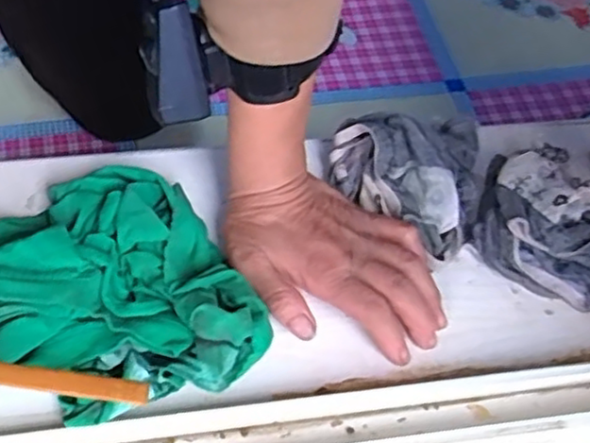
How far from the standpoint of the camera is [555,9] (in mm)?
803

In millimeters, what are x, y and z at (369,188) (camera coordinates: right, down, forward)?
(51, -23, 472)

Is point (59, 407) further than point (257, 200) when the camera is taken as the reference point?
No

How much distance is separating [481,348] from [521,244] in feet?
0.24

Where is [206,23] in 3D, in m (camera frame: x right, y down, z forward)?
(-0.048, -0.107, 0.366)

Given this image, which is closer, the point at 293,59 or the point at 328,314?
the point at 293,59

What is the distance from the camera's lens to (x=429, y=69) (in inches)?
29.84

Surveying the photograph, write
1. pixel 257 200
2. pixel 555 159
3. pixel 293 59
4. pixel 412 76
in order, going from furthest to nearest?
pixel 412 76 → pixel 555 159 → pixel 257 200 → pixel 293 59

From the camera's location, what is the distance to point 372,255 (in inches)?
17.06

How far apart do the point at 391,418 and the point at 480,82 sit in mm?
451

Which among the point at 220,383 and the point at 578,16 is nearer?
the point at 220,383

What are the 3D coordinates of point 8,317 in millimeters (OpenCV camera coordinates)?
(-163, 55, 383)

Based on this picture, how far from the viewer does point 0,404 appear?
398 millimetres

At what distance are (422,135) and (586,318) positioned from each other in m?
0.16

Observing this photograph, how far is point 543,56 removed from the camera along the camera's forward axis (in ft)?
2.55

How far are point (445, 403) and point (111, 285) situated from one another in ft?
0.71

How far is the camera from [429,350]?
0.44 m

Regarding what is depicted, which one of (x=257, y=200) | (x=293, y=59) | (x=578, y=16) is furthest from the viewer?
(x=578, y=16)

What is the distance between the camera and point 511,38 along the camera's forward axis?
0.79 m

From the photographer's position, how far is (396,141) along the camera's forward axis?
18.83 inches

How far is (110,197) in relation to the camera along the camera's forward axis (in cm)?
44.1

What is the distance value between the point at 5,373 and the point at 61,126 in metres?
0.37

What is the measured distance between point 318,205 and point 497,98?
1.234ft
